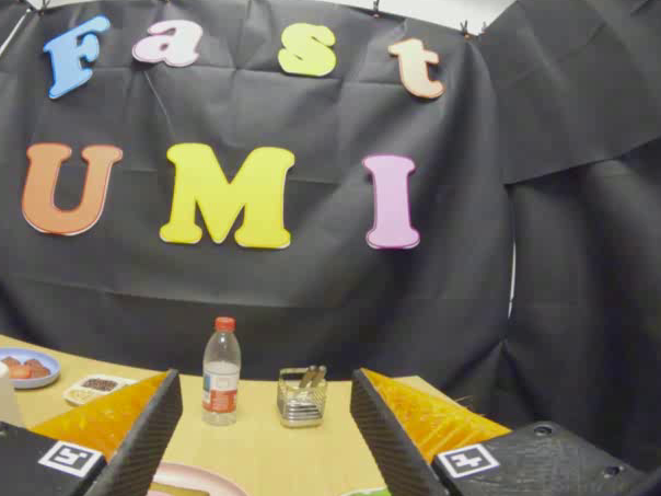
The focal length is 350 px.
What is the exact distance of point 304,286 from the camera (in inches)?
37.49

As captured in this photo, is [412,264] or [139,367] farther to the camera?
[412,264]

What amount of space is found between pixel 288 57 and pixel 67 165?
79.1 cm

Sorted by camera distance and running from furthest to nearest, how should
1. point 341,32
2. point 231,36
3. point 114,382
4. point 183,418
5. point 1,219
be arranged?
1. point 341,32
2. point 231,36
3. point 1,219
4. point 114,382
5. point 183,418

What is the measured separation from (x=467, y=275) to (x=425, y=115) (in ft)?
1.955

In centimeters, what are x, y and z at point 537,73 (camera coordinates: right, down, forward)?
(69.7, -60.1, 84.4)

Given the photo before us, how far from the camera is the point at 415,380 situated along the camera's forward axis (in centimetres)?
80.0

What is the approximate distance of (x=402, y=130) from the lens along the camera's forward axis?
3.406ft

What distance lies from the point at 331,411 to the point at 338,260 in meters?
0.480

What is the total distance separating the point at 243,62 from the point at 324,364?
1070 millimetres

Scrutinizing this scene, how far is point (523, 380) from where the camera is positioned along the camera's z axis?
91.1 cm

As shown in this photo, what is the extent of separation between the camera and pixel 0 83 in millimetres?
630

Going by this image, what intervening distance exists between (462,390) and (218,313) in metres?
0.830

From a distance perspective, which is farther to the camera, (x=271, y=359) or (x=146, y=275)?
(x=271, y=359)

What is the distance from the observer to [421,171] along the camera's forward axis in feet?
3.374

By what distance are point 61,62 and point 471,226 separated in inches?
58.50

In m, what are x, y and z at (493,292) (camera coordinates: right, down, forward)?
(0.521, 0.172, 1.033)

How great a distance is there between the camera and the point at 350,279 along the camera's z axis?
0.982 m

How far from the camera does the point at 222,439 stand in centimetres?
47.5

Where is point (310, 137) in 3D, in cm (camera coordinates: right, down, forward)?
(-5.3, -36.7, 98.0)

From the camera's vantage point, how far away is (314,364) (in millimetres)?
956

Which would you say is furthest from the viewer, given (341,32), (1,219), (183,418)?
(341,32)

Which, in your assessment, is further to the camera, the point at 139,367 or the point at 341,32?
the point at 341,32
